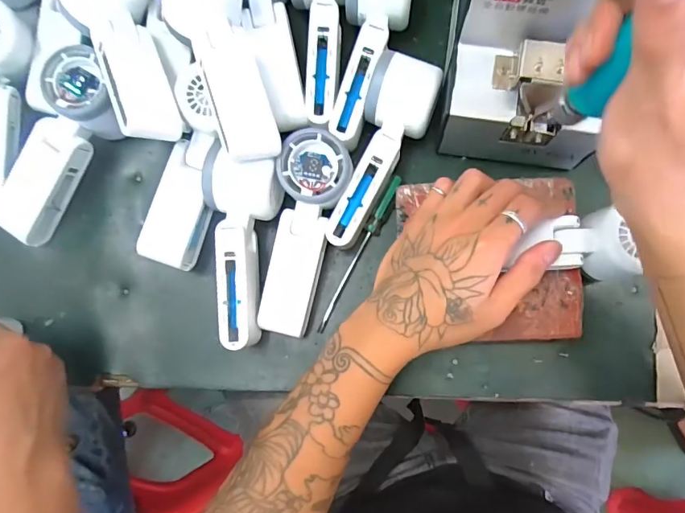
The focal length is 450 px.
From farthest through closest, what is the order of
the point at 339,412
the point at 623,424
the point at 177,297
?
the point at 623,424 > the point at 177,297 > the point at 339,412

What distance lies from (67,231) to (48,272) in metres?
0.040

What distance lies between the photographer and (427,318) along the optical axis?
0.303 meters

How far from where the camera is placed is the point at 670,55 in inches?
6.70

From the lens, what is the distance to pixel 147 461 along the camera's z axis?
117.3 cm

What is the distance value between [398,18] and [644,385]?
384mm

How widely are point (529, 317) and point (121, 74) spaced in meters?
0.365

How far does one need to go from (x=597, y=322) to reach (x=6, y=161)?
20.90 inches

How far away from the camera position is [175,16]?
1.234ft

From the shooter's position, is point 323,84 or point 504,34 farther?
point 323,84

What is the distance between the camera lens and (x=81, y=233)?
432mm

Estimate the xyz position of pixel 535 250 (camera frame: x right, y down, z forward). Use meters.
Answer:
(0.138, -0.004, 0.307)

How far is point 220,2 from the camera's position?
1.209ft

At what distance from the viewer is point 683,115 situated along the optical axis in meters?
0.189

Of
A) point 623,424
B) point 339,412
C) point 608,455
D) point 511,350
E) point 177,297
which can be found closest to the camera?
point 339,412

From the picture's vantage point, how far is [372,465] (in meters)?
0.513

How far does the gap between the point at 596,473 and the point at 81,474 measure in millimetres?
575

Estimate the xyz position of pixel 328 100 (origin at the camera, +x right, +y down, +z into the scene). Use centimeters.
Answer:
(-0.8, -12.8, 38.9)

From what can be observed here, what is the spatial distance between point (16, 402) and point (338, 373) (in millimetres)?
219

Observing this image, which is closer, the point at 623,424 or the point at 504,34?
the point at 504,34

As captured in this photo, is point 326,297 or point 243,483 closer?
point 243,483

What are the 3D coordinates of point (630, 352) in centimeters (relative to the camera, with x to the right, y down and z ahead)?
(25.4, 8.5, 36.5)

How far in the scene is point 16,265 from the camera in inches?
17.31
